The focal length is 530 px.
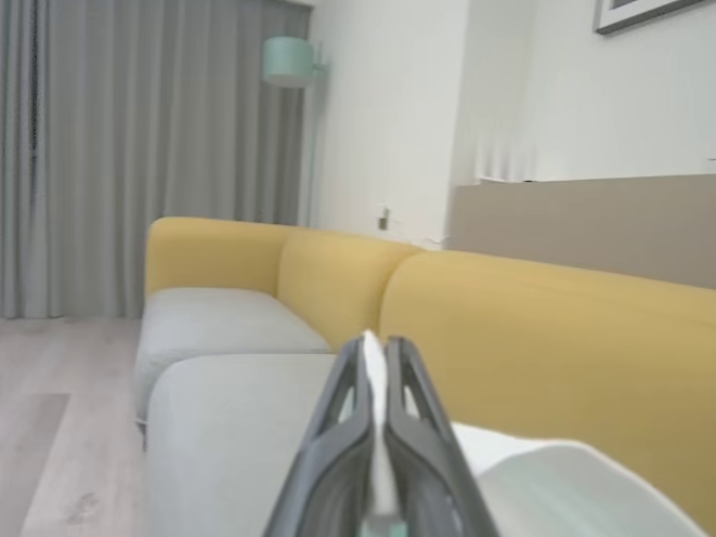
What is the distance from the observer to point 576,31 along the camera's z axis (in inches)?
66.61

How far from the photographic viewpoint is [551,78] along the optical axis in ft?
5.867

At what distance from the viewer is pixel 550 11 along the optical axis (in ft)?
5.953

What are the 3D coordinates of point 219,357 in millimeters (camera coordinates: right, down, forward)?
(-346, 225, 1323)

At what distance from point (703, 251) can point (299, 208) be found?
9.193ft

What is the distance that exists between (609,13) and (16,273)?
3.110 m

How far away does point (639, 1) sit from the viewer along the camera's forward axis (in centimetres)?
144.2

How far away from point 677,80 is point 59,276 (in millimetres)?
3128

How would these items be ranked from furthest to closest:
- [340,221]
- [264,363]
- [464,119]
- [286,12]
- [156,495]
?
[286,12] > [340,221] > [464,119] > [264,363] > [156,495]

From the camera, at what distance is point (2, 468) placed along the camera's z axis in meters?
1.353

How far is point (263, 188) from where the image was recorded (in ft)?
11.477

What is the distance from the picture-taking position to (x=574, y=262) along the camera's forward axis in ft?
4.174

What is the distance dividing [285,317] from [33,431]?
2.840 ft

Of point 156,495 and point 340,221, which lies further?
point 340,221

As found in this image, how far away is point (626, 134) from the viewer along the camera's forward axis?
4.864 ft

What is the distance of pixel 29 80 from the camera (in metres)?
2.967

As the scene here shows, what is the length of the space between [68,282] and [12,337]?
590mm

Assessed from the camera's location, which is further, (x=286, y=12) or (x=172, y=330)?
(x=286, y=12)

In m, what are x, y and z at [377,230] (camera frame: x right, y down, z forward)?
(0.088, -0.167, 2.364)

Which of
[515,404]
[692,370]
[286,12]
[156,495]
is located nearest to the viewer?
[692,370]

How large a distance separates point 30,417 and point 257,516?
1.420 meters

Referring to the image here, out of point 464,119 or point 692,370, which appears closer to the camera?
point 692,370

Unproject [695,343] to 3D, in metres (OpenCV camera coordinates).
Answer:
(0.442, 0.098, 0.666)
